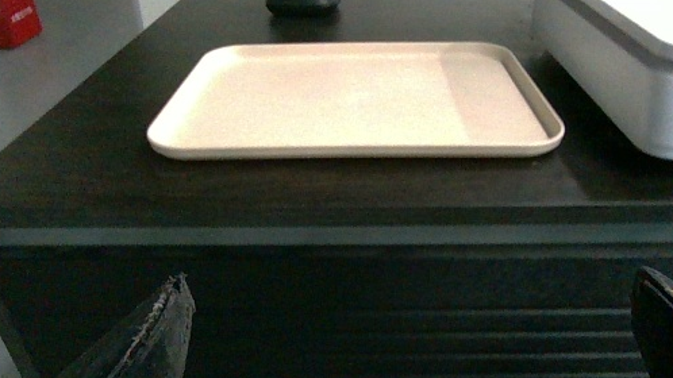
> Looking down the gripper's axis, how far ahead of the tips is the beige tray, in inches? Number only.
14.4
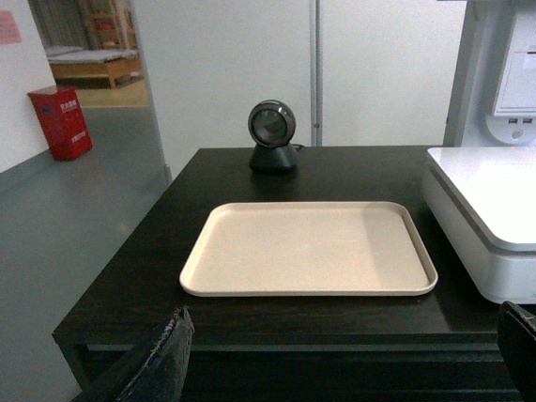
> Looking down the gripper's axis, how far ahead of the tips is the beige tray, in inches? Number only.
14.2
